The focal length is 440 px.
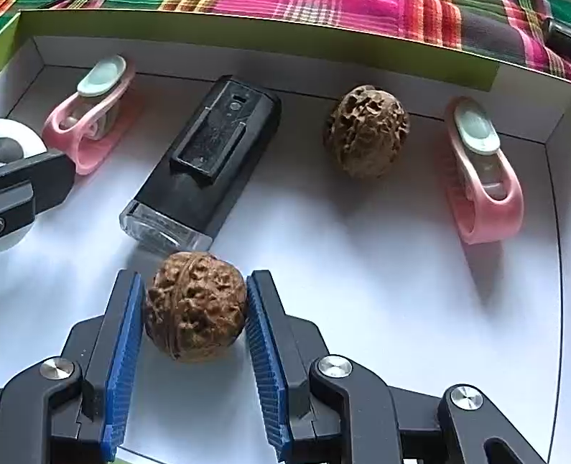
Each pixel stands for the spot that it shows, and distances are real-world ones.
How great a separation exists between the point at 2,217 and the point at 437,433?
11.2 centimetres

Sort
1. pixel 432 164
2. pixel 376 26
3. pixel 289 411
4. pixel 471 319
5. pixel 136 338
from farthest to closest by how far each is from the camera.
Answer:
1. pixel 376 26
2. pixel 432 164
3. pixel 471 319
4. pixel 136 338
5. pixel 289 411

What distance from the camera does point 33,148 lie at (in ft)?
0.400

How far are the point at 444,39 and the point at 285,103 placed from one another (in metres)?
0.097

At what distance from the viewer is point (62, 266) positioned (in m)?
0.134

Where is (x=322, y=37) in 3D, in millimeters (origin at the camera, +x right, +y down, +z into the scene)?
(15, -67, 145)

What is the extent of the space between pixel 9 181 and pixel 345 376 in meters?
0.099

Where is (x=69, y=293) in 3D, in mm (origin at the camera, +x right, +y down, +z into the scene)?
(-69, 22, 130)

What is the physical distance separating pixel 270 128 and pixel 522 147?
10.6 cm

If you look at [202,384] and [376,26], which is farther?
[376,26]

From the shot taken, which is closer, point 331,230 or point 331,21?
point 331,230

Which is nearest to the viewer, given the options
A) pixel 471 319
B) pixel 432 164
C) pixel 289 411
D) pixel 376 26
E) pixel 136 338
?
pixel 289 411

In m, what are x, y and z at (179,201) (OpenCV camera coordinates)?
(-0.030, -0.009, 0.125)

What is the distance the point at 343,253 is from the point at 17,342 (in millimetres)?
109

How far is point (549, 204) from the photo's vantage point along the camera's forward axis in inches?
5.91

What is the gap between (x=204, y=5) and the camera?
0.672 ft

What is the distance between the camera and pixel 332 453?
74 millimetres

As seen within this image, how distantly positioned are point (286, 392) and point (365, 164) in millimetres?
82

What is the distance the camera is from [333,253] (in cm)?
14.1

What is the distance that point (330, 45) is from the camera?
147 mm

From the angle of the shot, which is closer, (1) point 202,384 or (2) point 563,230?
(1) point 202,384

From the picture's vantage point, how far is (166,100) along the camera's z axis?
16.8 cm

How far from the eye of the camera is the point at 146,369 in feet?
0.396
